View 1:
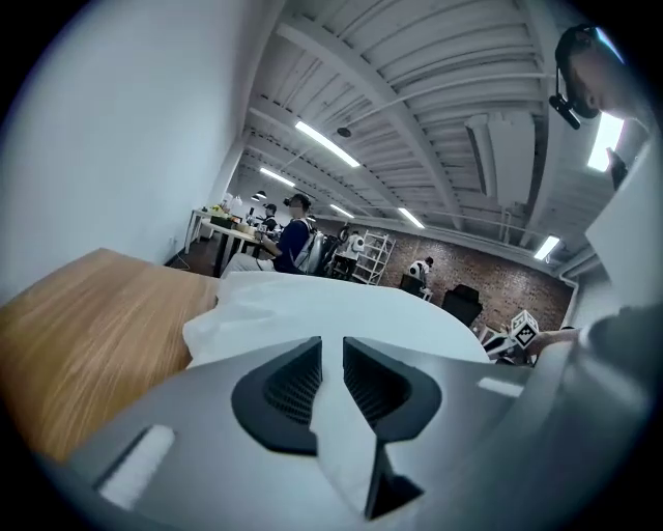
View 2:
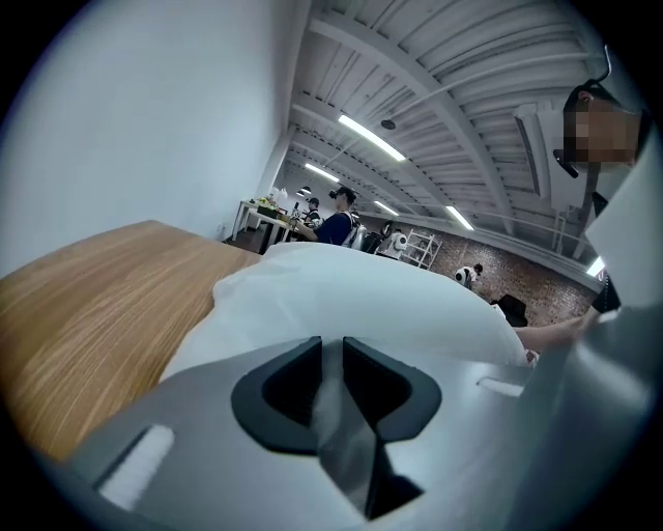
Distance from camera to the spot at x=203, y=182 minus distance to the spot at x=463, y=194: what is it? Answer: Roughly -6.4 ft.
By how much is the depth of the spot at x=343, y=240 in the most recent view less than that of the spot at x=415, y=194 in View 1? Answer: 6.9 ft.
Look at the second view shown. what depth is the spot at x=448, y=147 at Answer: Roughly 6.3 ft.
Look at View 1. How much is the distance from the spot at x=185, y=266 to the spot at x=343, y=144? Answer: Roughly 11.6 ft.
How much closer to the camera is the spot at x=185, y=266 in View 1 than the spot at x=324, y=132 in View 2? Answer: 4.6 ft.
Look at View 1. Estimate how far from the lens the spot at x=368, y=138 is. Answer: Roughly 7.6 ft.
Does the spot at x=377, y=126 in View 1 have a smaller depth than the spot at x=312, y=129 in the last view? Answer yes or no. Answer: Yes.
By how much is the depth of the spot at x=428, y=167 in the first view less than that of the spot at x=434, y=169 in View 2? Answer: 2.5 ft.
